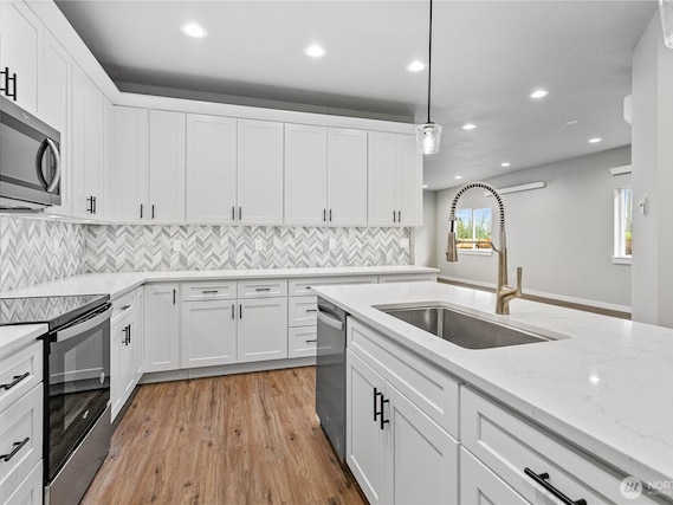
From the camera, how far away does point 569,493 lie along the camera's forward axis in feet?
2.24

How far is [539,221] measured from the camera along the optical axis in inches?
311

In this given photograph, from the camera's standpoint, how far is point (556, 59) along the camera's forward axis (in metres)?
3.27

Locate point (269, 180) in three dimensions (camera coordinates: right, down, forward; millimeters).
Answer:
(-676, -728, 3957)

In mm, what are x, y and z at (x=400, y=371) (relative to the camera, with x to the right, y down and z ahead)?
(228, 425, 1376)

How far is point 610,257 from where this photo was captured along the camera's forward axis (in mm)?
6393

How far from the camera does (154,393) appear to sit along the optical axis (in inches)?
126

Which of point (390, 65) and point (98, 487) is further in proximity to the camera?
point (390, 65)

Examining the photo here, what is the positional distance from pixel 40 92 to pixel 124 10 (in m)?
0.86

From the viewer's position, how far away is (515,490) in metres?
0.81

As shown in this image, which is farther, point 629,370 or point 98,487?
point 98,487

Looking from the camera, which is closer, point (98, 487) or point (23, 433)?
point (23, 433)

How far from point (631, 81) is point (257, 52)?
3.53 meters

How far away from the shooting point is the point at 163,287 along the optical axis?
337 centimetres

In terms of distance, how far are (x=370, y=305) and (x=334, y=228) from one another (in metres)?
2.67

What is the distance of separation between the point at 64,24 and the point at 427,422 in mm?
2853

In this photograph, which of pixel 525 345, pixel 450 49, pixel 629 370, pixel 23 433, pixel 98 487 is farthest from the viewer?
pixel 450 49

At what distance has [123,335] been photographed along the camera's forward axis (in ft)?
8.81

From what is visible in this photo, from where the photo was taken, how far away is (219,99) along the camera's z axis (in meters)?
4.12

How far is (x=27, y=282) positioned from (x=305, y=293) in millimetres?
2068

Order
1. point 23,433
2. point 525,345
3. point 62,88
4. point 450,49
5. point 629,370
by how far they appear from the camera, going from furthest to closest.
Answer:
1. point 450,49
2. point 62,88
3. point 23,433
4. point 525,345
5. point 629,370

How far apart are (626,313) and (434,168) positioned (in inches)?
166

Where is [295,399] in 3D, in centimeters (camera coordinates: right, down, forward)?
(-32, 114, 303)
